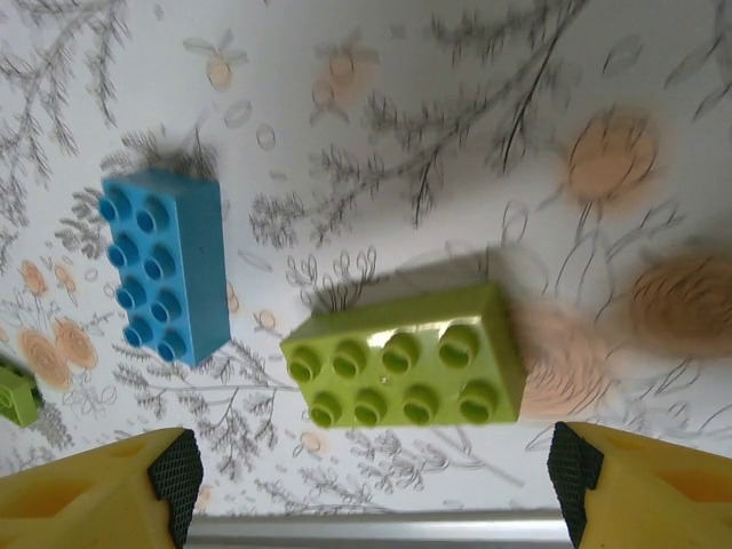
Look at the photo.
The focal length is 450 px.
Turn this picture upside down. Is the lime green brick at 430,359 then on the left or right of the blue lego at 161,214?

left

Seen by the camera, which item is not farther left, the blue lego at 161,214 or the lime green brick at 430,359?

the lime green brick

